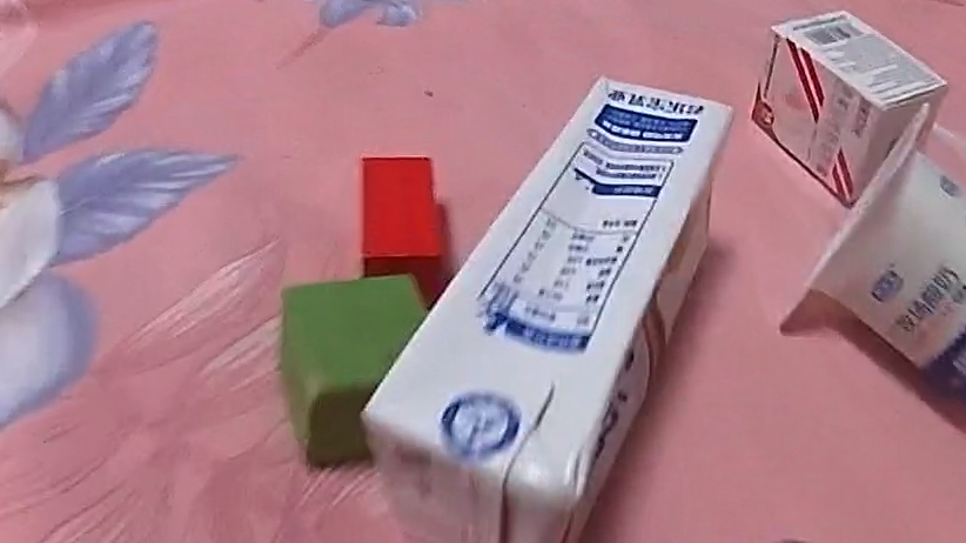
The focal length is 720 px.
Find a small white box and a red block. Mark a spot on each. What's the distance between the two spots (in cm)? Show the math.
Small white box: pixel (844, 100), depth ≈ 20.7 cm
Red block: pixel (398, 212), depth ≈ 17.5 cm
Gap across the image ≈ 14.6 cm
Depth gap = 20.7 - 17.5 = 3.2 cm
Straight-line distance = √(gap across the image² + depth gap²) = √(14.6² + 3.2²) = 14.9 cm
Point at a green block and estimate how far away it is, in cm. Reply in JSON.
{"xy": [344, 348], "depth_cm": 14.0}
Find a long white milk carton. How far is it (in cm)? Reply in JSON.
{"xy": [562, 336], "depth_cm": 12.4}
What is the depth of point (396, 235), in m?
0.17
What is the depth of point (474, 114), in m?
0.23
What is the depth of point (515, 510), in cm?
11.5
